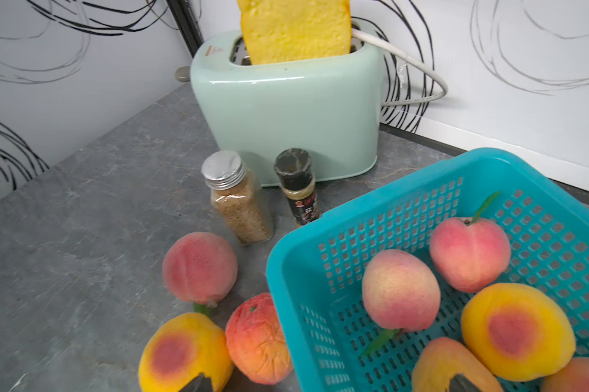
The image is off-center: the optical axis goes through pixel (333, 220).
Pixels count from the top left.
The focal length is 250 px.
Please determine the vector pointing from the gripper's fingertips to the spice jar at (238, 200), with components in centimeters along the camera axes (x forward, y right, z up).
[17.8, -10.0, 6.9]

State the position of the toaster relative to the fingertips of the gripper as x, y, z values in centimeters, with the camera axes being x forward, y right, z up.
[18.7, -2.5, 17.1]

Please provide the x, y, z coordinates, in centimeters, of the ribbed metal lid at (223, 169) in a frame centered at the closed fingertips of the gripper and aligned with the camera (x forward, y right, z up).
[16.2, -10.9, 9.8]

